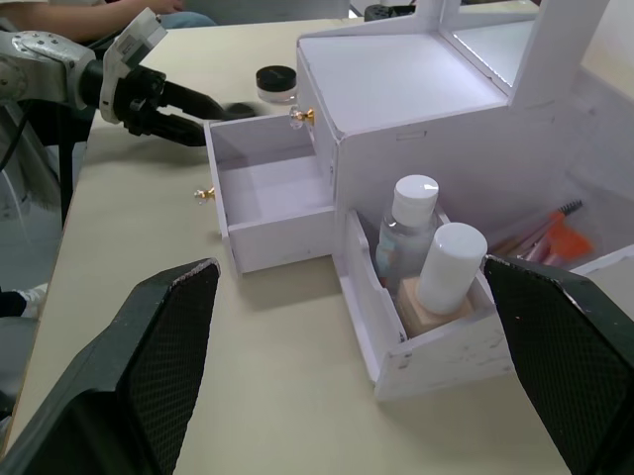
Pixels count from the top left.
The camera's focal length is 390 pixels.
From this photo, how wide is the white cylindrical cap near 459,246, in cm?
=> 2.3 cm
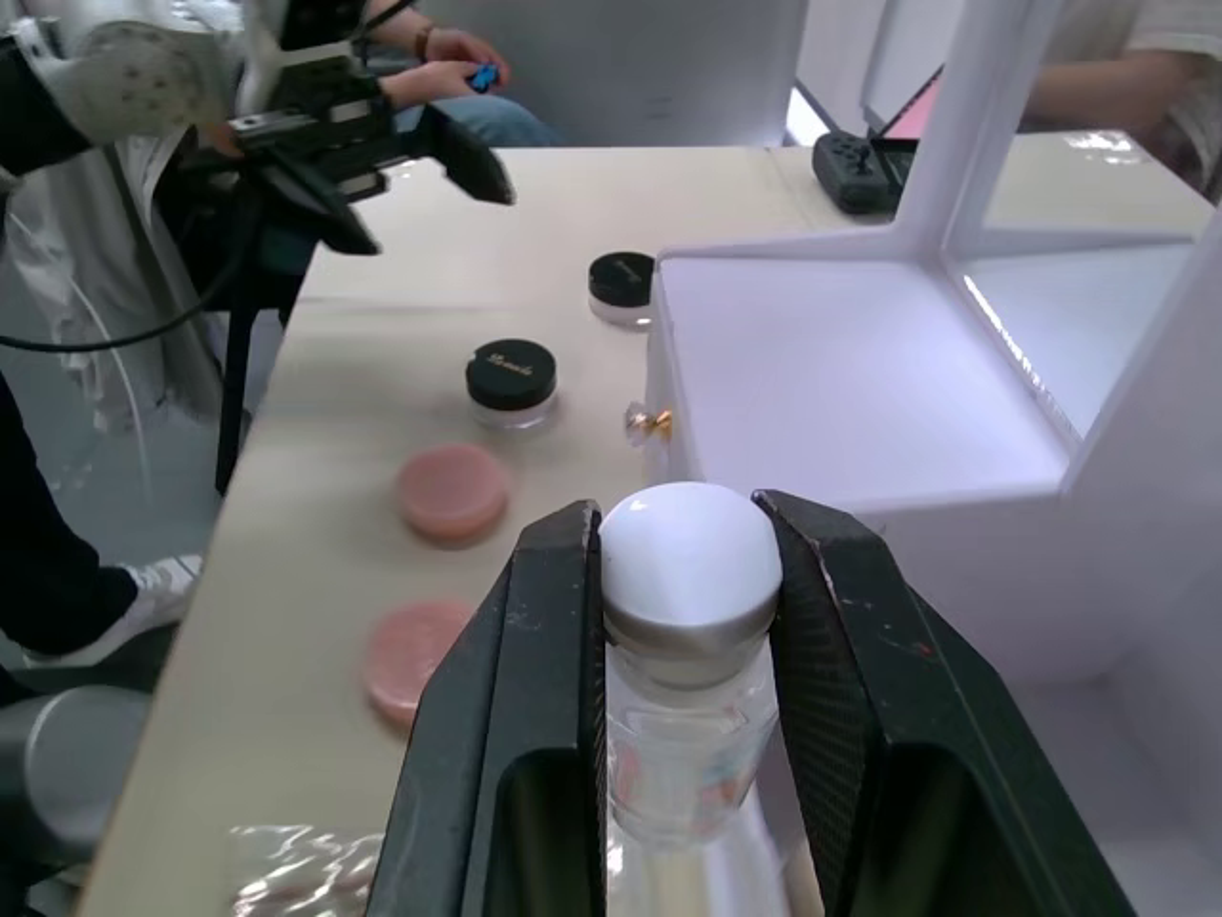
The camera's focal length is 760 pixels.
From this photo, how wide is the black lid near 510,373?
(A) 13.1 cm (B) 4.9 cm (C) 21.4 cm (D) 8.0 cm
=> (B)
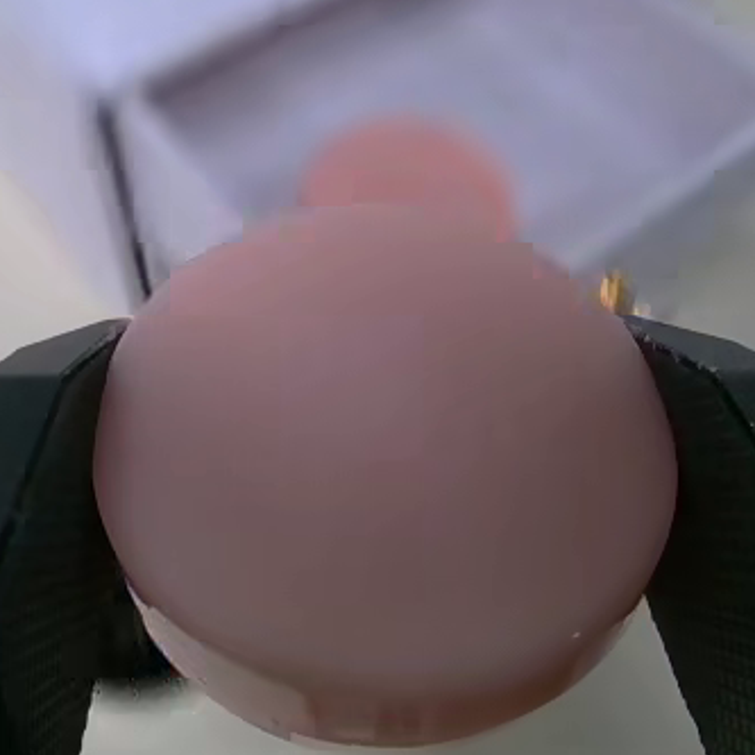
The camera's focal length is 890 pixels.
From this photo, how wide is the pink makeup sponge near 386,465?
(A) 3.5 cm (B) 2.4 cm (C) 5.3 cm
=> (C)
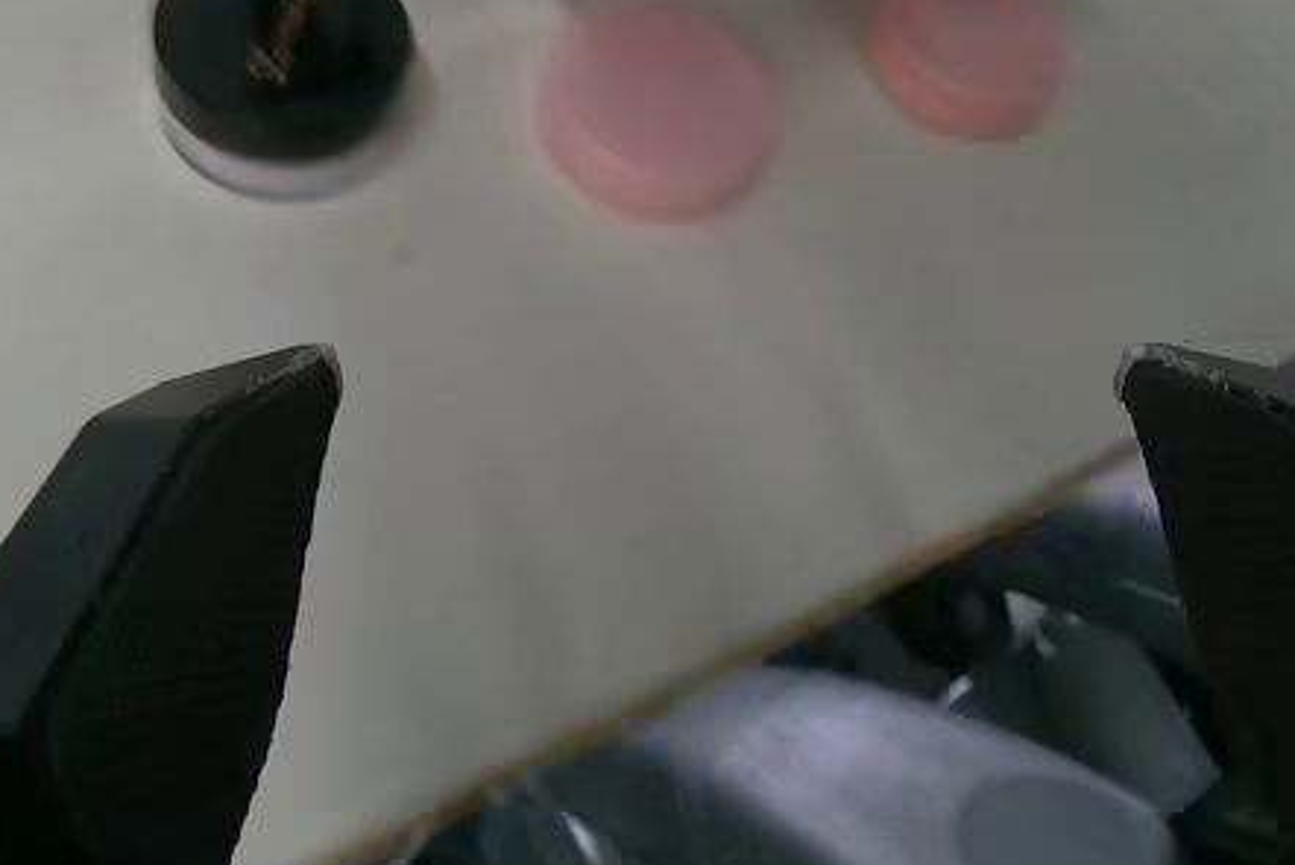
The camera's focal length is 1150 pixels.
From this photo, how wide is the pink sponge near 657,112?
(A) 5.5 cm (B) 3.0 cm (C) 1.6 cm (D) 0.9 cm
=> (A)
